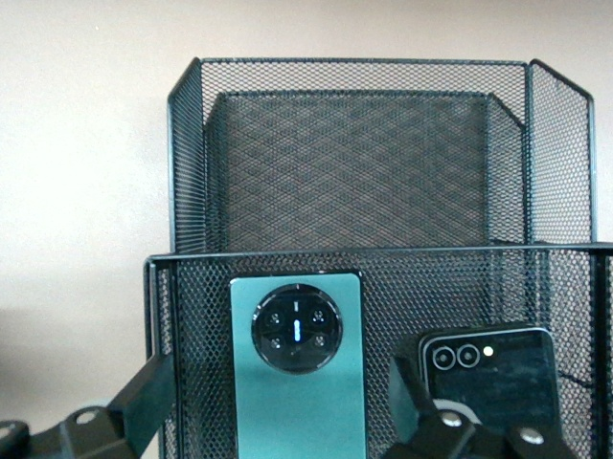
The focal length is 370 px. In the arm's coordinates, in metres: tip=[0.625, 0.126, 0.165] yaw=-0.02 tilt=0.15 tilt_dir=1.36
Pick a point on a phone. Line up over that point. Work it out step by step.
Phone: pixel (297, 324)
Spot straight below the gripper: (286, 343)
Error right in the picture: about 0.007 m
Error up in the picture: about 0.010 m
Picture right, in the arm's axes = (cos(yaw), sin(yaw)) = (cos(-0.02), sin(-0.02)) = (1.000, -0.020)
Picture up, in the arm's axes = (-sin(yaw), cos(yaw)) = (0.020, 1.000)
Move = error right * picture right + error up * picture up = 0.007 * (1.000, -0.020) + 0.010 * (0.020, 1.000) = (0.007, 0.010) m
New position = tip + move = (0.625, 0.126) + (0.007, 0.010) = (0.632, 0.136) m
Distance to move = sqrt(0.007^2 + 0.010^2) = 0.012 m
Lined up before the move (within 0.02 m)? 0.012 < 0.02, so yes
